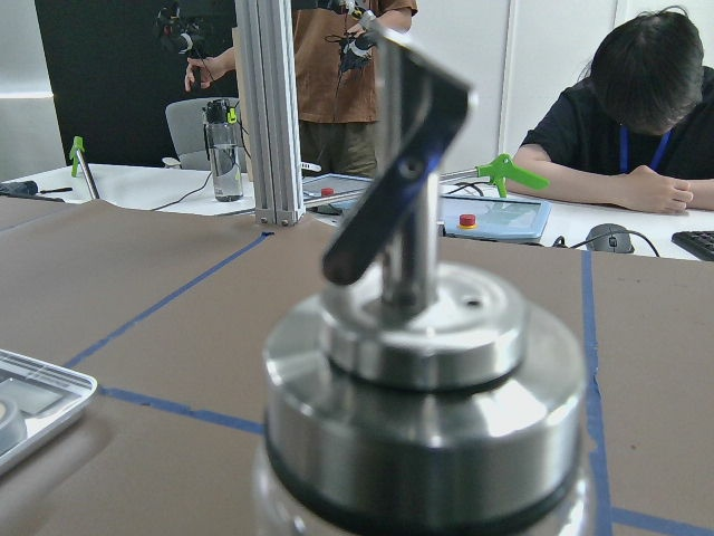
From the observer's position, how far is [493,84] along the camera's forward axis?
2.35 metres

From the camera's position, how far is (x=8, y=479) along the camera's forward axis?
0.30 meters

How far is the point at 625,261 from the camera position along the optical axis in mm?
583

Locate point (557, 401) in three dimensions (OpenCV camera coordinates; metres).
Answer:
(0.057, 0.039, 0.148)

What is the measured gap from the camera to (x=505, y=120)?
2.38 m

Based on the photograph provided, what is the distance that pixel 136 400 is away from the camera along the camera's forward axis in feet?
1.22

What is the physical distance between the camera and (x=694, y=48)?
1005 mm

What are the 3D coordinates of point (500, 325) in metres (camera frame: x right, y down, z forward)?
(0.041, 0.017, 0.150)

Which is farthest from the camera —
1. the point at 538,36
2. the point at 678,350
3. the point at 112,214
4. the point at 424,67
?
the point at 538,36

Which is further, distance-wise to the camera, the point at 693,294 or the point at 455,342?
the point at 693,294

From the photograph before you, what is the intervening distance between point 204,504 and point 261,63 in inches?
20.60

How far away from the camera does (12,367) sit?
1.224 ft

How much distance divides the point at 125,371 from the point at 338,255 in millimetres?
323

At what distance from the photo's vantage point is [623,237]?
2.834ft

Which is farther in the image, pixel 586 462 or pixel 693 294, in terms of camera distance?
pixel 693 294

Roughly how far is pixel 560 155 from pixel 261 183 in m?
0.84

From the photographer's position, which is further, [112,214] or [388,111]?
[112,214]

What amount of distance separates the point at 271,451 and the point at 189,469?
17.6 centimetres

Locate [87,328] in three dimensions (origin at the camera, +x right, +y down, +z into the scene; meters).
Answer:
(-0.249, 0.057, 0.473)

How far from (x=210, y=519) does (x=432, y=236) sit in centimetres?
21.2

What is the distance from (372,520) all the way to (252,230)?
1.972 feet

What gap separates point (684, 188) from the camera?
1060mm

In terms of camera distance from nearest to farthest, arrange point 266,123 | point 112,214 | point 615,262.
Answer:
point 615,262 < point 266,123 < point 112,214
